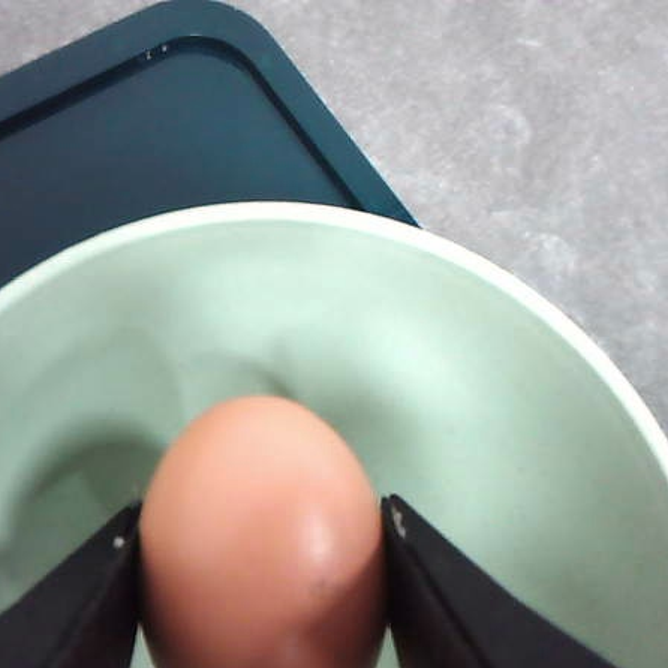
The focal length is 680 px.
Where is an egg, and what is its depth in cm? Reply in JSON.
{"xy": [265, 592], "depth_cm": 9.8}
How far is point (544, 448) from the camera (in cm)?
12.9
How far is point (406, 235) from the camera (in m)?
0.12
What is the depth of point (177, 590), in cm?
10.3
